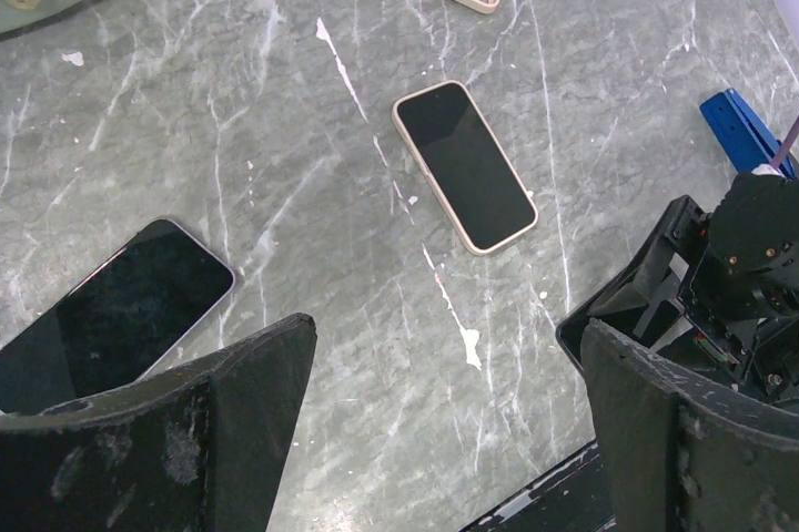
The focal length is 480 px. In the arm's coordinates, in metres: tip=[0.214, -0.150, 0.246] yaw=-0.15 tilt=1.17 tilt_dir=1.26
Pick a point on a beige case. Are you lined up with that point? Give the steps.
Beige case: at (475, 249)
Where the gripper would land, going straight down: (349, 364)
Offset right in the picture ≈ 0.097 m
Offset up in the picture ≈ 0.098 m
Picture right, in the arm's axes = (cos(yaw), sin(yaw)) = (cos(-0.15), sin(-0.15)) = (0.989, -0.149)
Picture up, in the arm's axes = (-sin(yaw), cos(yaw)) = (0.149, 0.989)
Move = offset right × picture right + offset up × picture up = 0.097 × (0.989, -0.149) + 0.098 × (0.149, 0.989) = (0.111, 0.082) m
Target = tip + move = (0.214, -0.150) + (0.111, 0.082) = (0.325, -0.068) m
Length of the move = √(0.111² + 0.082²) = 0.138 m
Lined up (within 0.02 m)? 0.138 ≥ 0.02, so no
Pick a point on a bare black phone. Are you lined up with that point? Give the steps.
Bare black phone: at (92, 344)
Where the gripper would land, going straight down: (349, 364)
Offset right in the picture ≈ -0.163 m
Offset up in the picture ≈ 0.008 m
Picture right, in the arm's axes = (cos(yaw), sin(yaw)) = (cos(-0.15), sin(-0.15)) = (0.989, -0.149)
Picture up, in the arm's axes = (-sin(yaw), cos(yaw)) = (0.149, 0.989)
Move = offset right × picture right + offset up × picture up = -0.163 × (0.989, -0.149) + 0.008 × (0.149, 0.989) = (-0.160, 0.032) m
Target = tip + move = (0.214, -0.150) + (-0.160, 0.032) = (0.054, -0.118) m
Length of the move = √((-0.160)² + 0.032²) = 0.163 m
Lined up (within 0.02 m)? 0.163 ≥ 0.02, so no
